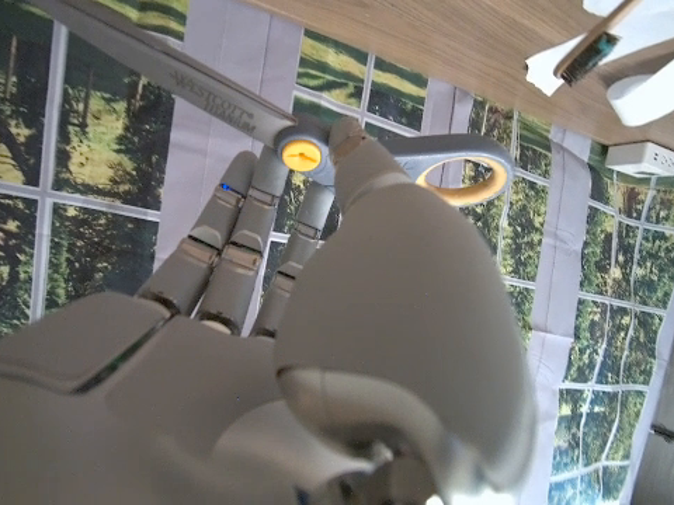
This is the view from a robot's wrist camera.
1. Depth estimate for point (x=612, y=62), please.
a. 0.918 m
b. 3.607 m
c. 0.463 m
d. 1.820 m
c. 0.463 m
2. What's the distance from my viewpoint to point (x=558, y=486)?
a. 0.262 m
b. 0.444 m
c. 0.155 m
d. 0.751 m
d. 0.751 m
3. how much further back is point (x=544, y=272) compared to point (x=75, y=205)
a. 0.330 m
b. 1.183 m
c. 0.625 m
a. 0.330 m
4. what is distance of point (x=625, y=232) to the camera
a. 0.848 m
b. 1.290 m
a. 0.848 m
